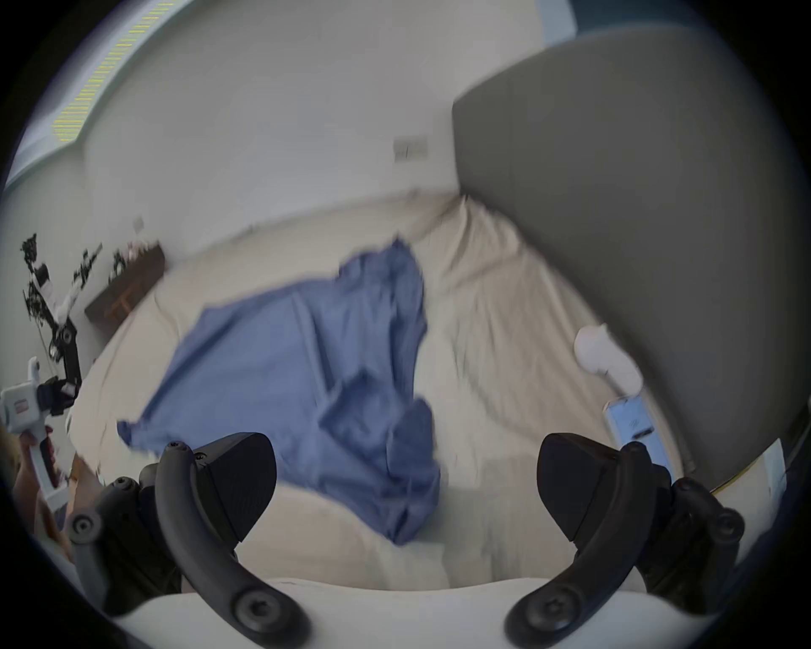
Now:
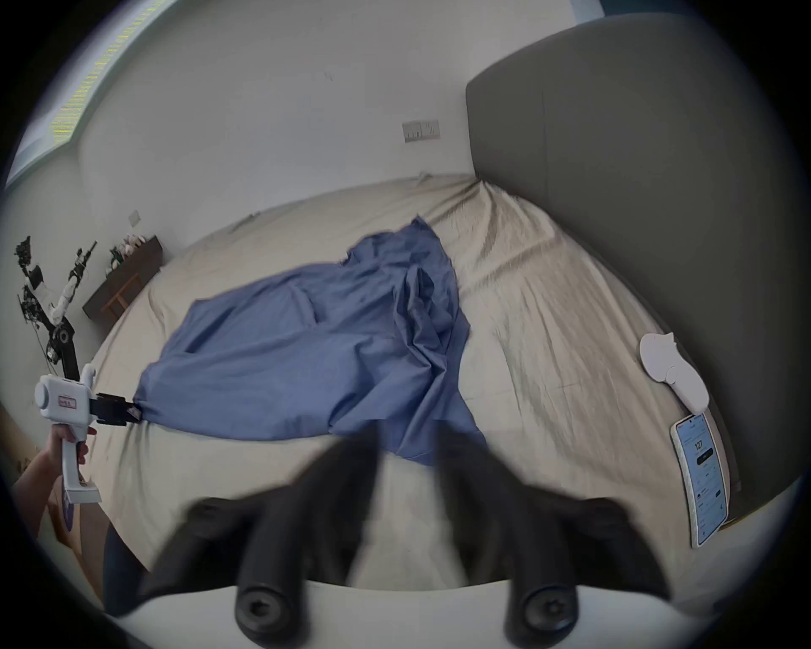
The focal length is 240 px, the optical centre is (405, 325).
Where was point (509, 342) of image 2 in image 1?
[458, 337]
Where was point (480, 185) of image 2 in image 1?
[462, 203]
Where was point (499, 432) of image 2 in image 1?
[441, 399]
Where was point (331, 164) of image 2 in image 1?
[327, 180]
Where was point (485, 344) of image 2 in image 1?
[438, 338]
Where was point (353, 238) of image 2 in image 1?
[344, 252]
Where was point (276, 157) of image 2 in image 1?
[276, 172]
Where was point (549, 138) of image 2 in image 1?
[516, 161]
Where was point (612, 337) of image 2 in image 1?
[551, 334]
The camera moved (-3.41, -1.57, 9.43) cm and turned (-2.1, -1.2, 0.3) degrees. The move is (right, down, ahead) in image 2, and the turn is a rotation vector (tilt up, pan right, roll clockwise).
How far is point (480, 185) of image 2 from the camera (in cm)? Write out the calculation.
Match in image 1: (462, 203)
Lens distortion: too large to triangulate
Depth by eye ≈ 84.6 cm
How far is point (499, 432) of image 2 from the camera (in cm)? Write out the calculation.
Match in image 1: (441, 399)
Lens distortion: too large to triangulate
Depth by eye ≈ 19.8 cm
